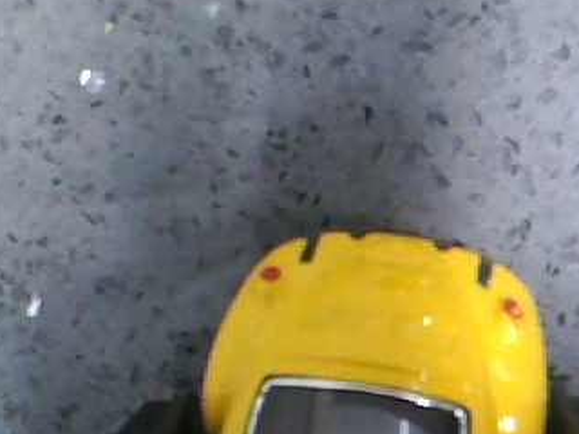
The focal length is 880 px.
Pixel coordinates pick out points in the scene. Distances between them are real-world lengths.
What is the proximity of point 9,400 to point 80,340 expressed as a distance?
1.6 centimetres

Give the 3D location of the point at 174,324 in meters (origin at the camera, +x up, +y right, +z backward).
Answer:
(-0.017, -0.018, -0.139)

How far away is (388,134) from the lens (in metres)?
0.129

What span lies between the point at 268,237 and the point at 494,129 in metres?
0.037

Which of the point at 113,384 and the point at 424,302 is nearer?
the point at 424,302

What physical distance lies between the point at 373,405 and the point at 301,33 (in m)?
0.057

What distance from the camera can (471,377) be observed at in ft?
0.341

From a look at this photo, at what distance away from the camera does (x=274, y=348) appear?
10.9cm

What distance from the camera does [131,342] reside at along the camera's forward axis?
0.463 ft

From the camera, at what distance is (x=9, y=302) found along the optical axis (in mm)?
145

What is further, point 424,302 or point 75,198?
point 75,198

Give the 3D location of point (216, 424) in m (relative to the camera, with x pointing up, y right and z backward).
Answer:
(-0.026, -0.009, -0.113)

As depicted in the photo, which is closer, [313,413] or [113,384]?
[313,413]

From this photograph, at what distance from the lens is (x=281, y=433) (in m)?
0.101

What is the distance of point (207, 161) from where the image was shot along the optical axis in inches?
5.34

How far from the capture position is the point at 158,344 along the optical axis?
0.140 meters

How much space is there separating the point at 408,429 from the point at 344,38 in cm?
5.8

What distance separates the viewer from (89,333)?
14.3 cm

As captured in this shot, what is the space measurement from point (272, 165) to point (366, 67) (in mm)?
20

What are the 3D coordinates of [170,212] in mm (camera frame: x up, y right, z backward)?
(1, -18, -138)

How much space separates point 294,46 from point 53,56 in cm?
3.7
